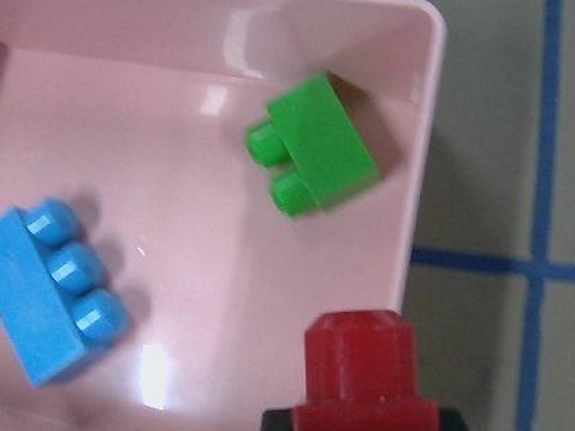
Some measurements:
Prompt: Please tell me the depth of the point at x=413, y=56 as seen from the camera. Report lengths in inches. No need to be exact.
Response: 12

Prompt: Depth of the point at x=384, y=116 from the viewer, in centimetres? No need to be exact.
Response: 37

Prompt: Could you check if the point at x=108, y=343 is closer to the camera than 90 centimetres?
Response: Yes.

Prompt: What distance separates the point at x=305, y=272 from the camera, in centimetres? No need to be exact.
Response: 37

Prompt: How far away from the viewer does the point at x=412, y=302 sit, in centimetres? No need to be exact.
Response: 35

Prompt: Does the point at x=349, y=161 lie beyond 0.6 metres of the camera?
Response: No.

